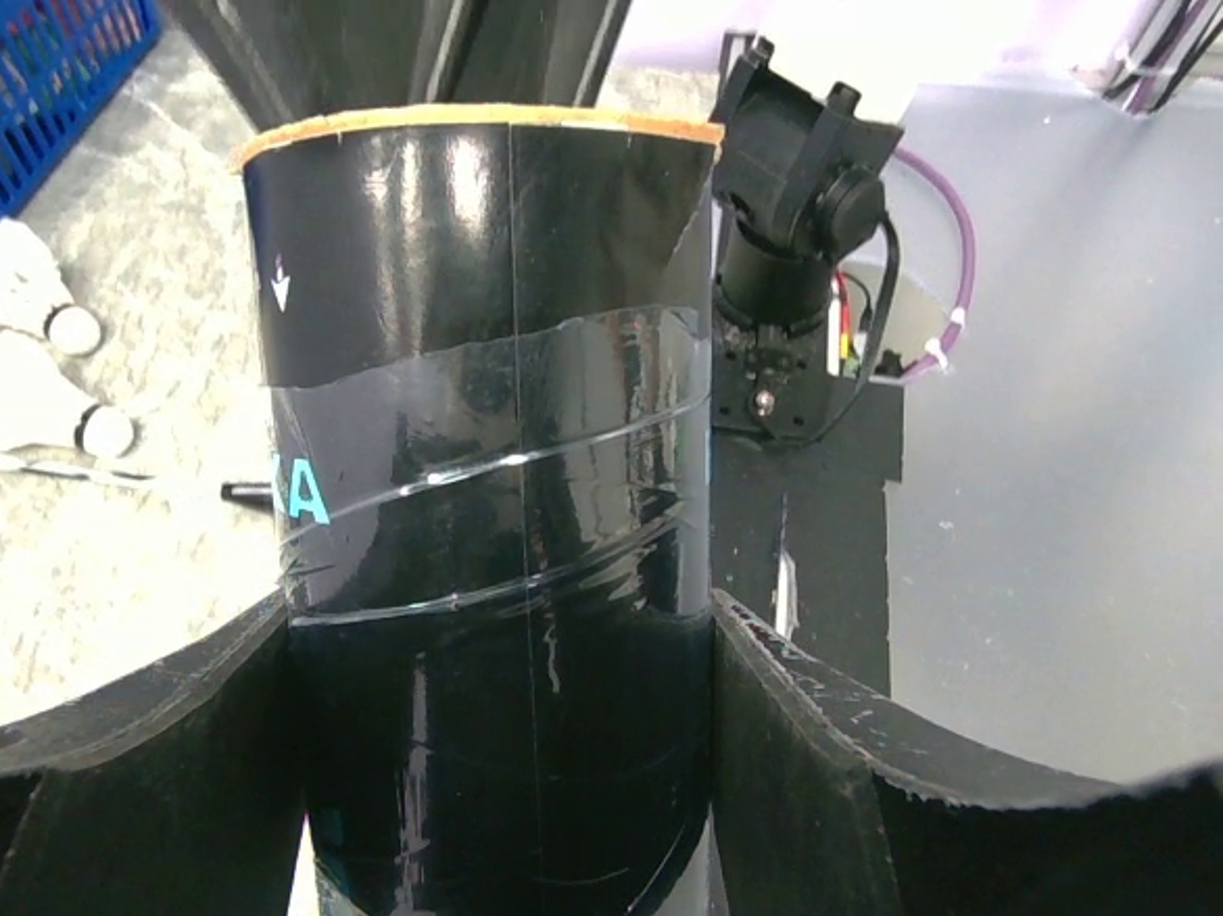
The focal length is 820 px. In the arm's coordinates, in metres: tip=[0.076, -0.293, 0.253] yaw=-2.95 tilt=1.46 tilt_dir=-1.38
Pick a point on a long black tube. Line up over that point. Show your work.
Long black tube: at (472, 314)
Where the gripper would land: (519, 603)
Error right in the image ~ -0.001 m
Error up in the image ~ 0.000 m
Image right, in the arm's axes = (cos(yaw), sin(yaw)) = (cos(-2.95), sin(-2.95)) = (-0.982, -0.190)
Image up, in the arm's axes = (-sin(yaw), cos(yaw)) = (0.190, -0.982)
Move = error right * image right + error up * image up = -0.001 * (-0.982, -0.190) + 0.000 * (0.190, -0.982) = (0.001, 0.000) m
Goal = tip + move = (0.076, -0.293) + (0.001, 0.000) = (0.077, -0.293) m
Distance to move = sqrt(0.001**2 + 0.000**2) = 0.001 m
Lined up before the move (within 0.02 m)? 0.001 < 0.02, so yes
